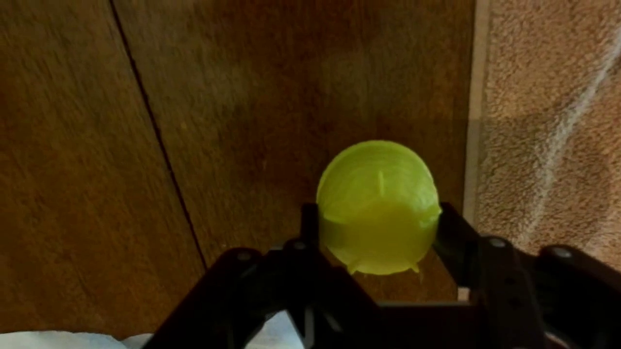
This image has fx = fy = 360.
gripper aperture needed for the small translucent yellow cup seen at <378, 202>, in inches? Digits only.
1.9

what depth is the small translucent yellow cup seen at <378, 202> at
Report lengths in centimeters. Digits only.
13.9

